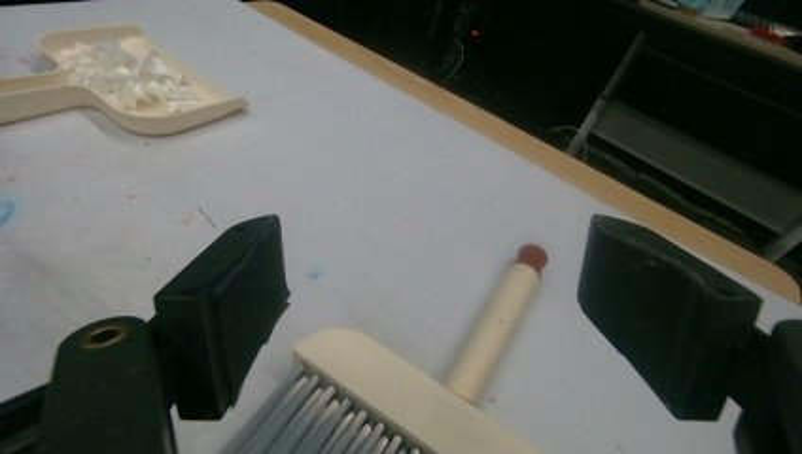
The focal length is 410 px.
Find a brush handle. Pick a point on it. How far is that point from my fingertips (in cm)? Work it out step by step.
Where the fingertips would meet: at (432, 250), depth ≈ 11.2 cm
Brush handle: at (471, 369), depth ≈ 22.5 cm
Ahead = object depth - fingertip depth = 22.5 - 11.2 = 11.3 cm
Right of the fingertips ≈ 3.1 cm
Down from the fingertips ≈ 7.2 cm
Distance = √(ahead² + right² + down²) = √(11.3² + 3.1² + 7.2²) = 13.8 cm
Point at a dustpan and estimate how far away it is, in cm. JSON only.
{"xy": [36, 95], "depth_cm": 31.5}
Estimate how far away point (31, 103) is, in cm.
31.3
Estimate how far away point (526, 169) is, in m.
0.418
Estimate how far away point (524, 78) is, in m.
1.741
